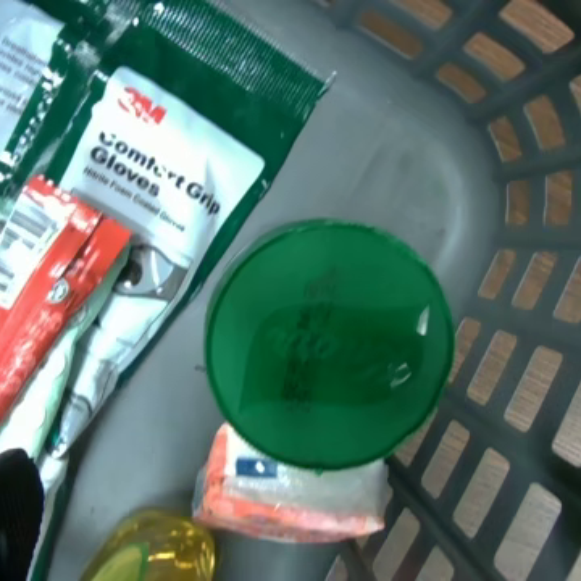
Question: If someone named the wrong side of the round green lid seen at [330, 336] for the red tube-like pack seen at [62, 244] from the camera's view, which side would the error say: left or right?
Answer: Right

Question: Suppose a robot drags the red tube-like pack seen at [62, 244] a little to the left. Relative to the image, is that toward the centre or away from the centre?
Answer: Away from the centre

Question: Counting pixel rows from the top of the image, which of the red tube-like pack seen at [62, 244] or the round green lid seen at [330, 336] has the lower row index?
Answer: The red tube-like pack

Question: Scanning upward from the bottom edge of the image, which of the red tube-like pack seen at [62, 244] or the round green lid seen at [330, 336] do you hit last?
Answer: The red tube-like pack

